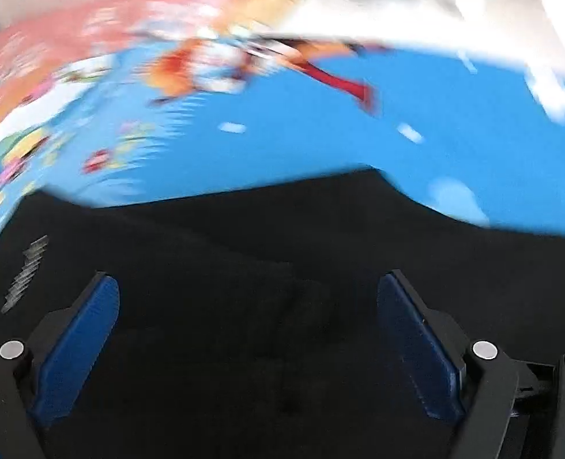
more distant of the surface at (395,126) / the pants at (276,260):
The surface at (395,126).
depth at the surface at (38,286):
23.7 centimeters.
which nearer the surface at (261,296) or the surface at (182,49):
The surface at (261,296).
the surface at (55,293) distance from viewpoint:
23.2 centimeters.
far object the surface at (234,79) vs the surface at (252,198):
The surface at (234,79).
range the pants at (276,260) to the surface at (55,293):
17.2 centimeters.
